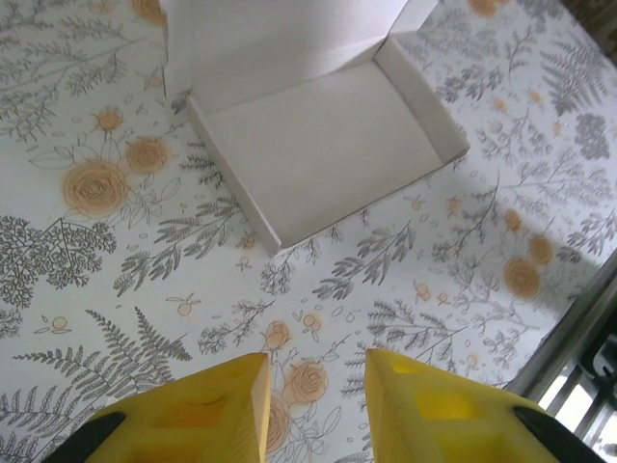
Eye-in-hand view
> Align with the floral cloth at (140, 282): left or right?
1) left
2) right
1) left
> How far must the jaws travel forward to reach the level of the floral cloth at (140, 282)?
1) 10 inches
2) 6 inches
2) 6 inches
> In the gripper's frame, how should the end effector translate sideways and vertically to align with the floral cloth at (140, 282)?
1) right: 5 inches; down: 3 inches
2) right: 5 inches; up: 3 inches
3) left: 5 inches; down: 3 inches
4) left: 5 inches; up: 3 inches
3) left: 5 inches; down: 3 inches
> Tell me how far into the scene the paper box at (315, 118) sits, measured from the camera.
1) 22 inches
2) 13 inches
2) 13 inches
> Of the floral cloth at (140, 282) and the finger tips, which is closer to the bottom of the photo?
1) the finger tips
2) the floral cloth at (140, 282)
1) the finger tips
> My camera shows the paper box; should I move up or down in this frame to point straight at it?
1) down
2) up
2) up
